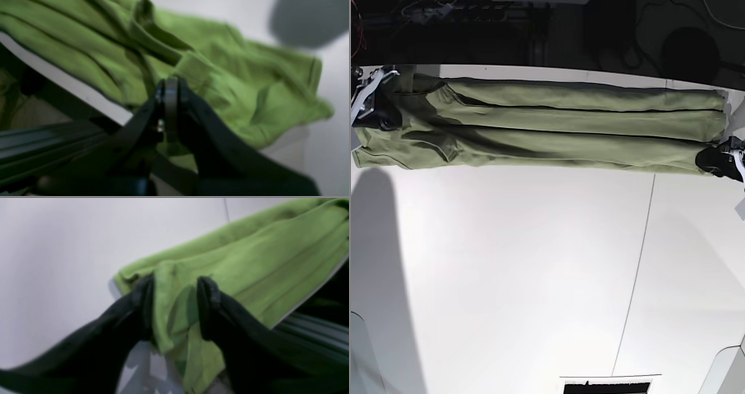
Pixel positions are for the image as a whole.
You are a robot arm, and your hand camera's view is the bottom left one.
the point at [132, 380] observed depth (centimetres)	13
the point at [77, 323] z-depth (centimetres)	10
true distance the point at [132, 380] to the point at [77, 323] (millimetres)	71
